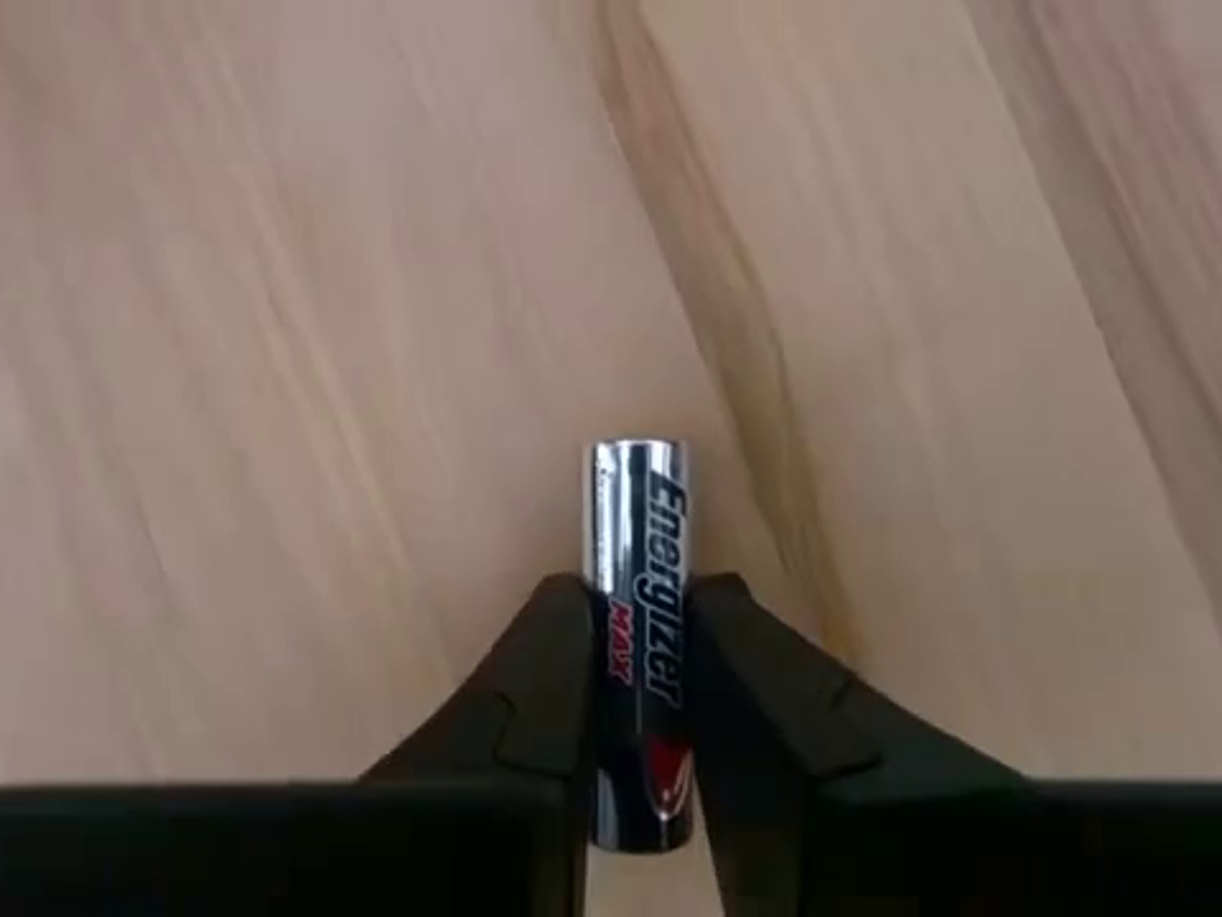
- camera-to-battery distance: 7.7 cm
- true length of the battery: 3.9 cm
